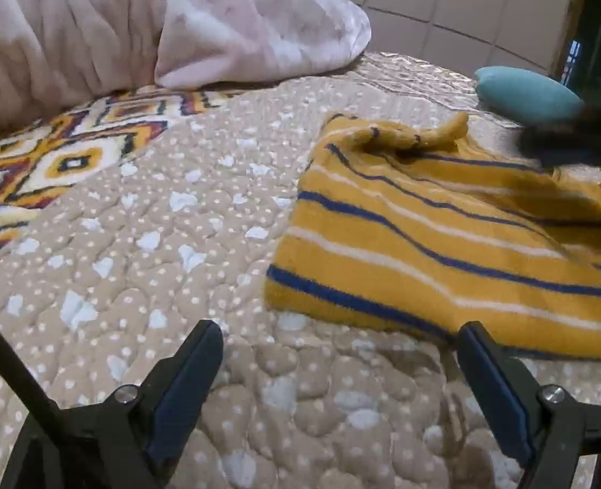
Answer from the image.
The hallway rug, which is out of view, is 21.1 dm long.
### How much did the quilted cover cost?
Can't tell from the photo

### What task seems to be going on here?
A gripper seems to be handling or folding a striped piece of cloth on a bed.

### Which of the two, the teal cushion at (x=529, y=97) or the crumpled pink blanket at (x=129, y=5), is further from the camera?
The teal cushion.

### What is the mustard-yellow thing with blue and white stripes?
A striped knit cloth or garment

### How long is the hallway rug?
The hallway rug is 21.1 dm long.

